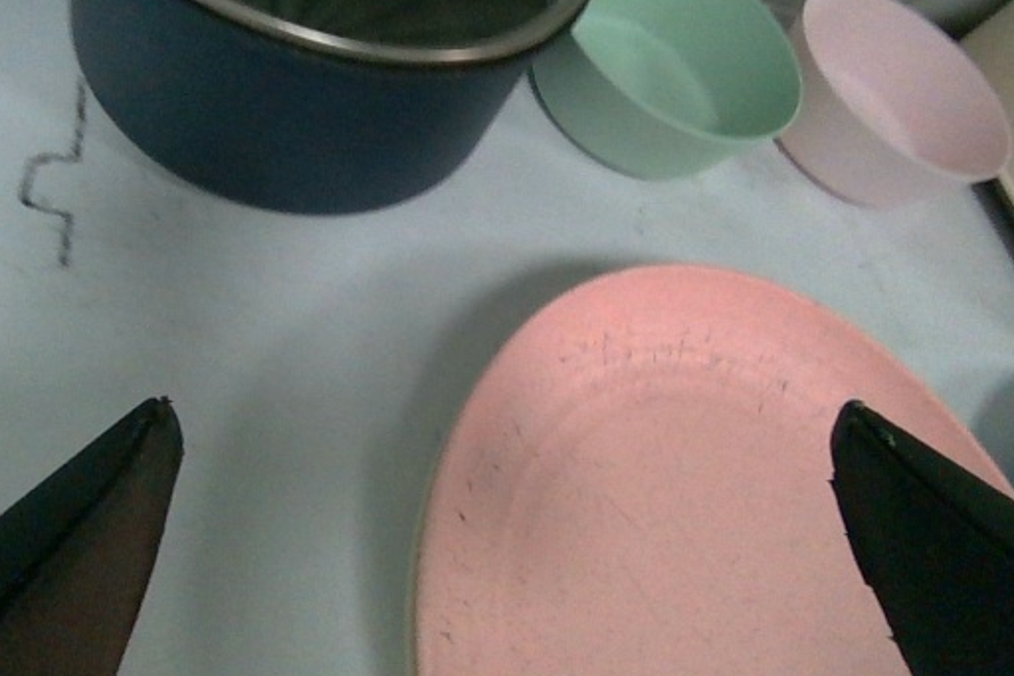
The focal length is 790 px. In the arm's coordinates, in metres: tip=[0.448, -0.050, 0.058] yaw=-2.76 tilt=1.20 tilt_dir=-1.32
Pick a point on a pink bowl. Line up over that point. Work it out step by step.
Pink bowl: pixel (900, 123)
Where the gripper would land: (274, 621)
Error right in the picture ≈ 0.304 m
Error up in the picture ≈ 0.265 m
Picture right, in the arm's axes = (cos(yaw), sin(yaw)) = (cos(-2.76), sin(-2.76)) = (-0.928, -0.372)
Picture up, in the arm's axes = (-sin(yaw), cos(yaw)) = (0.372, -0.928)
Move = error right × picture right + error up × picture up = 0.304 × (-0.928, -0.372) + 0.265 × (0.372, -0.928) = (-0.184, -0.359) m
Target = tip + move = (0.448, -0.050) + (-0.184, -0.359) = (0.264, -0.409) m
Distance to move = √((-0.184)² + (-0.359)²) = 0.403 m
Already lined up (within 0.02 m)? 0.403 ≥ 0.02, so no
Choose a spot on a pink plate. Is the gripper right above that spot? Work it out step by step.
Pink plate: pixel (636, 544)
Where the gripper would land: (274, 621)
Error right in the picture ≈ 0.106 m
Error up in the picture ≈ 0.028 m
Picture right, in the arm's axes = (cos(yaw), sin(yaw)) = (cos(-2.76), sin(-2.76)) = (-0.928, -0.372)
Picture up, in the arm's axes = (-sin(yaw), cos(yaw)) = (0.372, -0.928)
Move = error right × picture right + error up × picture up = 0.106 × (-0.928, -0.372) + 0.028 × (0.372, -0.928) = (-0.088, -0.065) m
Target = tip + move = (0.448, -0.050) + (-0.088, -0.065) = (0.360, -0.115) m
Distance to move = √((-0.088)² + (-0.065)²) = 0.109 m
Lined up (within 0.02 m)? 0.109 ≥ 0.02, so no
